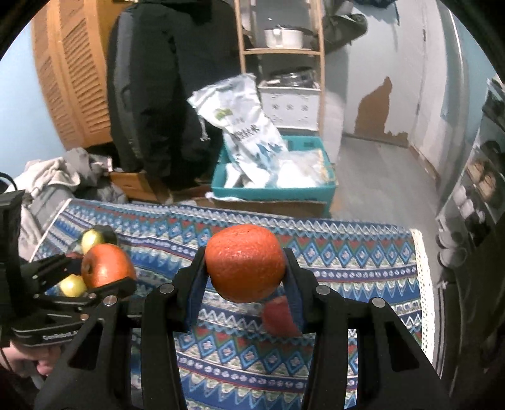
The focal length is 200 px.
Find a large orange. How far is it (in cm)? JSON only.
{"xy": [244, 256], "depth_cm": 9.3}
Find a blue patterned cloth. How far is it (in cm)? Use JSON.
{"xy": [232, 365], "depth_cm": 22.5}
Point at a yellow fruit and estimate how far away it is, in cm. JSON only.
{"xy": [92, 237], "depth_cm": 36.7}
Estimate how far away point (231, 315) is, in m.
0.29
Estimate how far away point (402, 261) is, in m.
0.28
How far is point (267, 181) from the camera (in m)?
0.56
